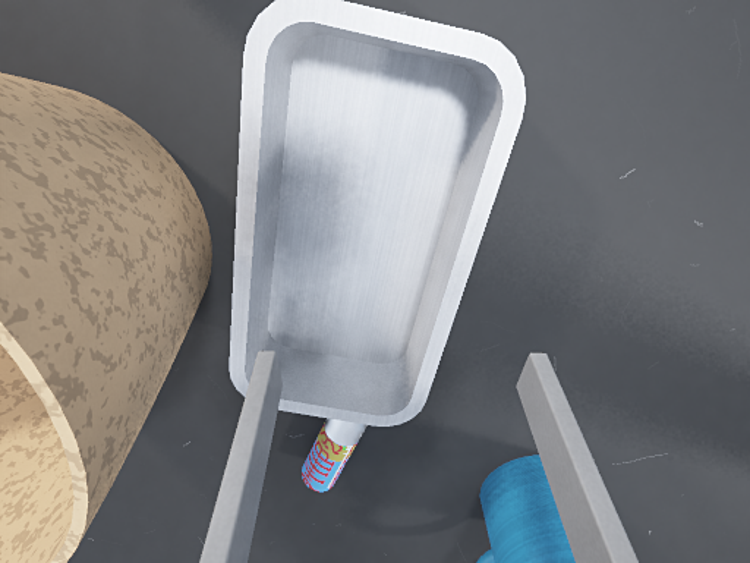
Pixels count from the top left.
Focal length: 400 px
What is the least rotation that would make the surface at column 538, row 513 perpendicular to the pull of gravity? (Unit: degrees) roughly 90°
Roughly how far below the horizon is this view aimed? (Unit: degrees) roughly 63°
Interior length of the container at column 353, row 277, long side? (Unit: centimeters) roughly 13.7 centimeters
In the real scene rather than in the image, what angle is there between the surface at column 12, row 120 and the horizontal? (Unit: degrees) roughly 82°
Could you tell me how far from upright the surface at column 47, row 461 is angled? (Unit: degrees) roughly 8°
